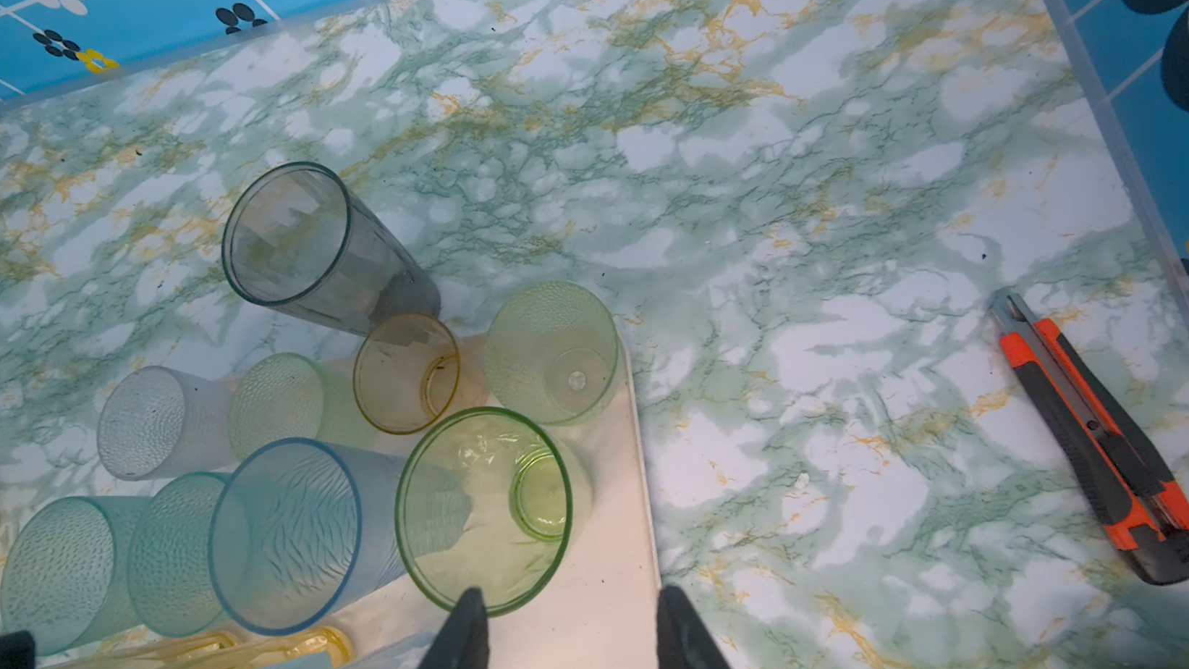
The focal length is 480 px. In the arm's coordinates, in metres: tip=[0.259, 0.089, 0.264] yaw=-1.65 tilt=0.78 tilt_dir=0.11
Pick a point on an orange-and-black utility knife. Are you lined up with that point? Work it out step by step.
Orange-and-black utility knife: pixel (1126, 479)
Where the gripper would land if it went straight down: (632, 528)
Offset right in the image: about 0.279 m
Offset up in the image: about 0.024 m
Image right, in the arm's axes = (cos(yaw), sin(yaw)) = (cos(-1.65), sin(-1.65)) = (-0.079, -0.997)
Image up, in the arm's axes = (-sin(yaw), cos(yaw)) = (0.997, -0.079)
Move = offset right * image right + offset up * image up = 0.279 * (-0.079, -0.997) + 0.024 * (0.997, -0.079) = (0.002, -0.280) m
New position = tip + move = (0.259, 0.089) + (0.002, -0.280) = (0.261, -0.191) m
Distance to move = sqrt(0.002^2 + (-0.280)^2) = 0.280 m
Lined up (within 0.02 m)? 0.280 >= 0.02, so no
